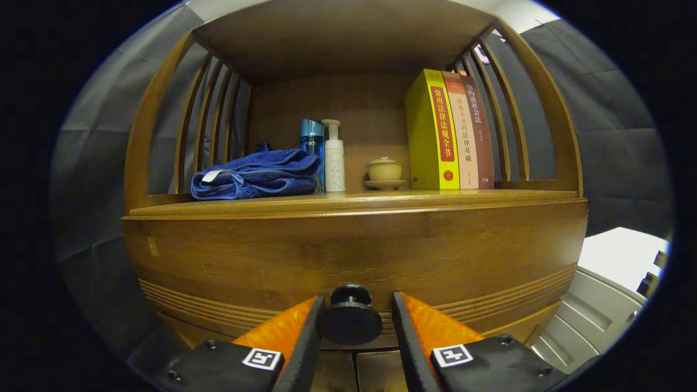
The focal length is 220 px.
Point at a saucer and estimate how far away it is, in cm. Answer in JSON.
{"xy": [381, 184], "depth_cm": 43.8}
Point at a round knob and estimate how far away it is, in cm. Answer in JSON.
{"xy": [348, 321], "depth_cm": 12.3}
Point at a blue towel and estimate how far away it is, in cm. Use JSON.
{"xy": [272, 172], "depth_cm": 25.6}
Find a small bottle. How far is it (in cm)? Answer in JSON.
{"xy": [310, 126], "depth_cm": 42.1}
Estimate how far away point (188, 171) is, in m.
0.29
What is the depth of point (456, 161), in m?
0.34
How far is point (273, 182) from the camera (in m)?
0.26
